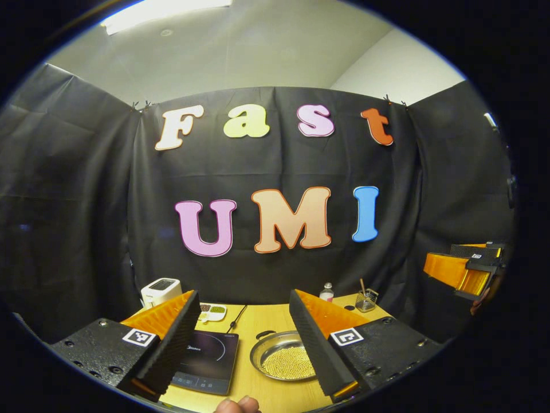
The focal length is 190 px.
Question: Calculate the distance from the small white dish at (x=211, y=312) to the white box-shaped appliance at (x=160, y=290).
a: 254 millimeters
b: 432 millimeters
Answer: a

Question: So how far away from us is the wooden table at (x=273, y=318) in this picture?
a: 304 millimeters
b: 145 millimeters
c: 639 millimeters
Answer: c

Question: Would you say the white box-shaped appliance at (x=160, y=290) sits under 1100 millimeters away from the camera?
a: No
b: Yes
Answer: b

